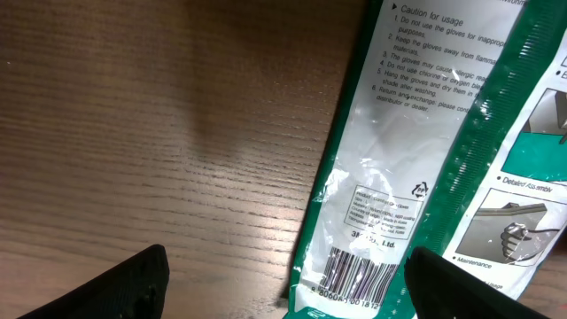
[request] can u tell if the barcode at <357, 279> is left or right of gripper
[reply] Right.
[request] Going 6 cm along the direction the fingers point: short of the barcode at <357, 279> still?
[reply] No.
